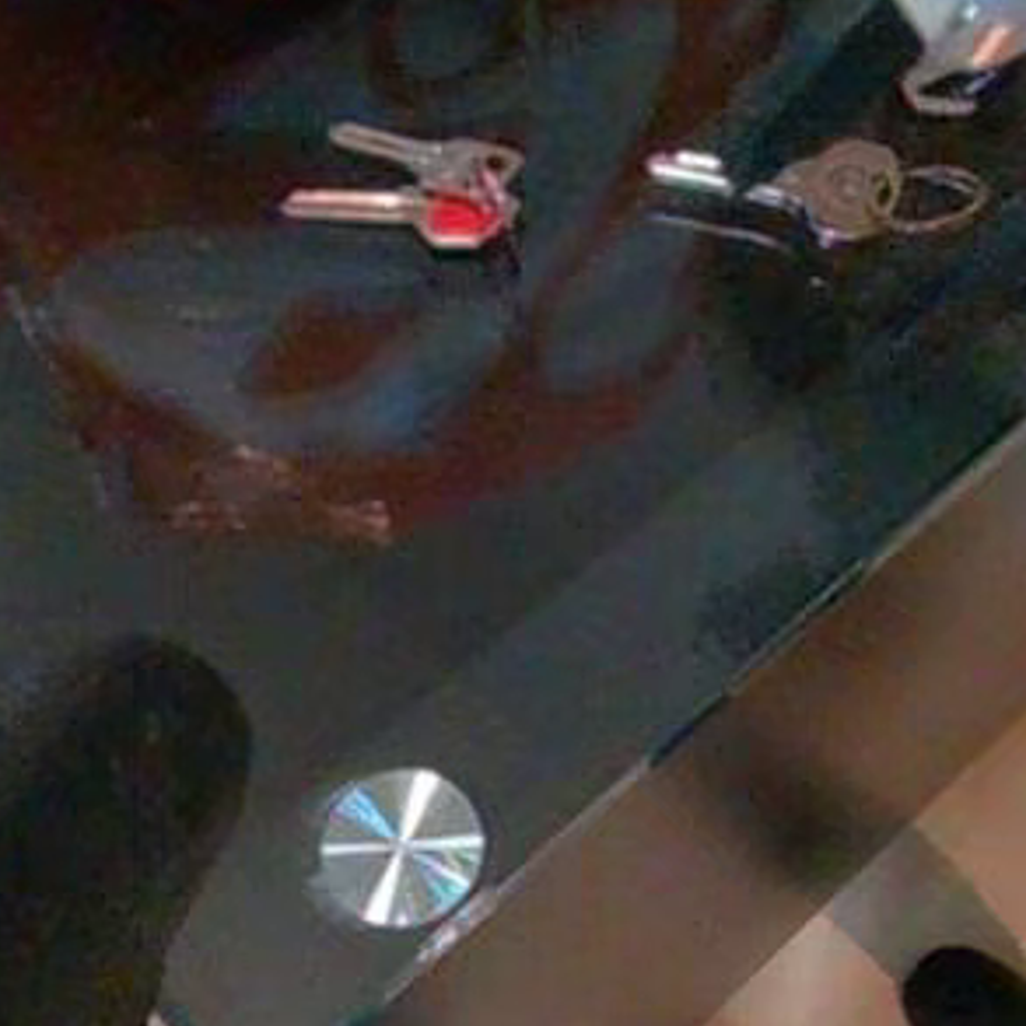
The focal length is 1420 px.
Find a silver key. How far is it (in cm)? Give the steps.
Location: (449, 166)
Edges: (356, 152), (516, 173)
Size in pixels = √((516 − 356)² + (173 − 152)²) = 161 px
Real size ≈ 3.6 cm
Depth = focal length × real size / size in pixels = 1420 × 3.6 / 161 = 31.8 cm
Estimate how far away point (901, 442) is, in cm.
27.4
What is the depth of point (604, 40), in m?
0.32
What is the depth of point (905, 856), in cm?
79.5
